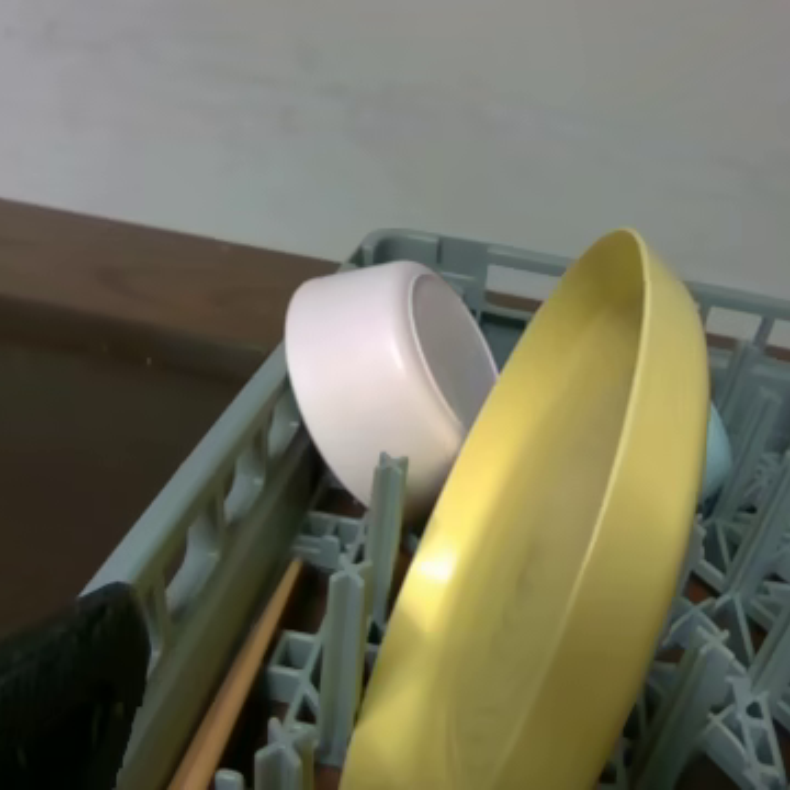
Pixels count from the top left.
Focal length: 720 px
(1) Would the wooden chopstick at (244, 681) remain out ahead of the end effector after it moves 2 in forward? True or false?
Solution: true
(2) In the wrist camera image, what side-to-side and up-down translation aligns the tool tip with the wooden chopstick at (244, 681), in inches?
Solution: left by 3.3 and down by 4.7
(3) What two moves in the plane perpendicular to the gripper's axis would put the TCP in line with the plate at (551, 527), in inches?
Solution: right by 0.8 and down by 2.7
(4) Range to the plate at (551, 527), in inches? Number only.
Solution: 9.4
